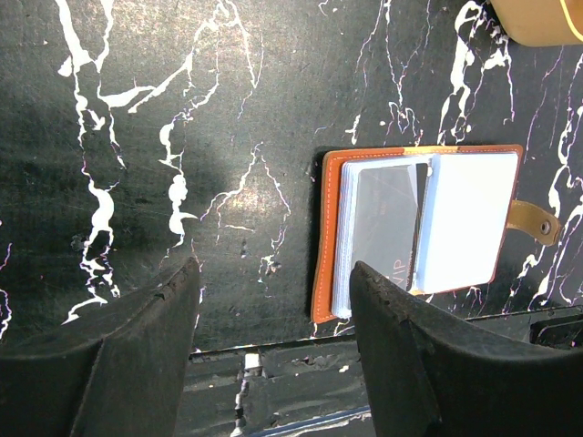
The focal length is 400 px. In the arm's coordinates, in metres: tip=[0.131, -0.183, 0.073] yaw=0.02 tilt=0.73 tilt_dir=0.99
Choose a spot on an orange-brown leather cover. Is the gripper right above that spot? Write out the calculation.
Orange-brown leather cover: pixel (338, 157)
Going straight down, the gripper lands at: (221, 226)
Offset right in the picture ≈ 0.063 m
Offset up in the picture ≈ 0.033 m
Picture right, in the arm's axes = (cos(yaw), sin(yaw)) = (cos(0.02), sin(0.02)) = (1.000, 0.020)
Picture up, in the arm's axes = (-sin(yaw), cos(yaw)) = (-0.020, 1.000)
Move = offset right × picture right + offset up × picture up = 0.063 × (1.000, 0.020) + 0.033 × (-0.020, 1.000) = (0.062, 0.034) m
Target = tip + move = (0.131, -0.183) + (0.062, 0.034) = (0.193, -0.149) m
Distance to move = √(0.062² + 0.034²) = 0.071 m
Lined up (within 0.02 m)? 0.071 ≥ 0.02, so no
